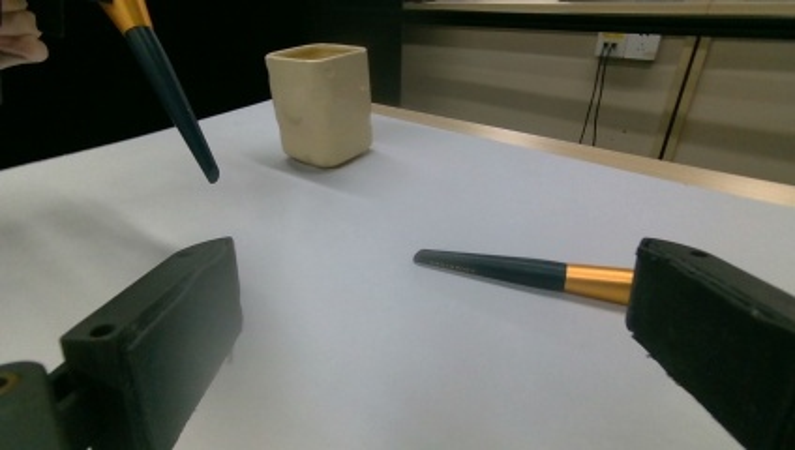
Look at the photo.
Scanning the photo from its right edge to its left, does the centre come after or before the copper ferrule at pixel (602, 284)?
after
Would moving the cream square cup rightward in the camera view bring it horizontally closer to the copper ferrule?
yes
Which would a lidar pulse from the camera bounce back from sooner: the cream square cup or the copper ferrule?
the copper ferrule
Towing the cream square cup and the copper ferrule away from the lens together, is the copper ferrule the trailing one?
yes
